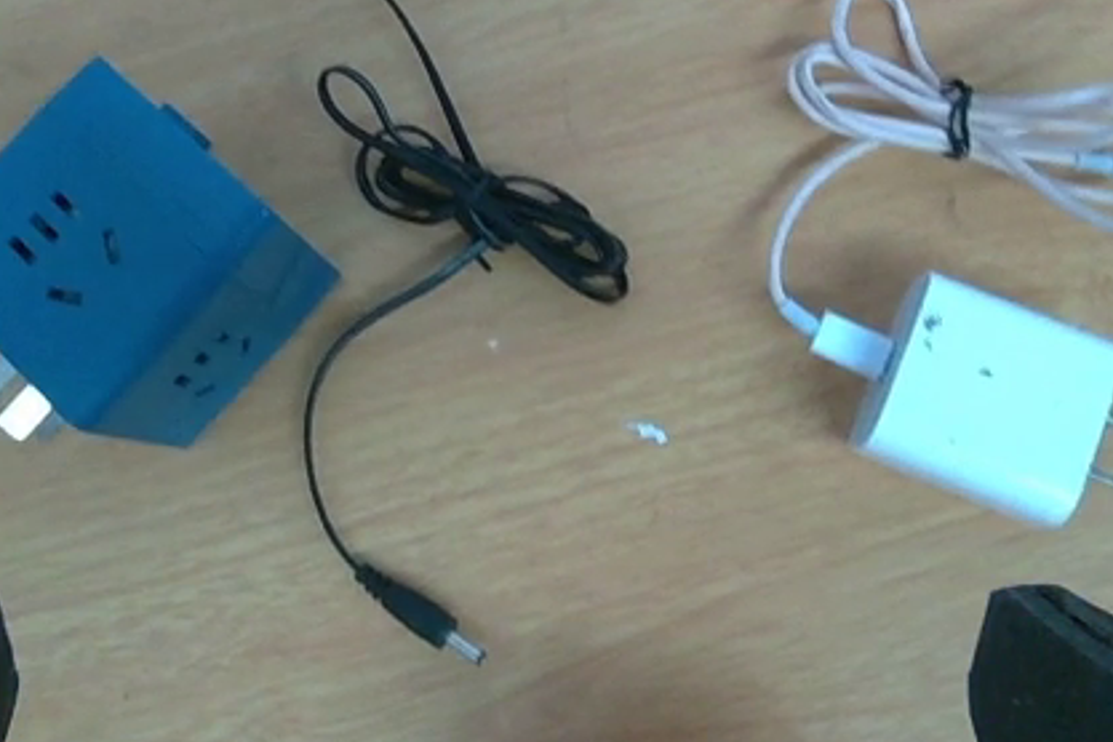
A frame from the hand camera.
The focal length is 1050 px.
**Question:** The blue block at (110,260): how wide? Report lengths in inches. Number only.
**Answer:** 3.0

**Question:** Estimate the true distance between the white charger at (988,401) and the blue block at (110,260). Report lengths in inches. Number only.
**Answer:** 7.2

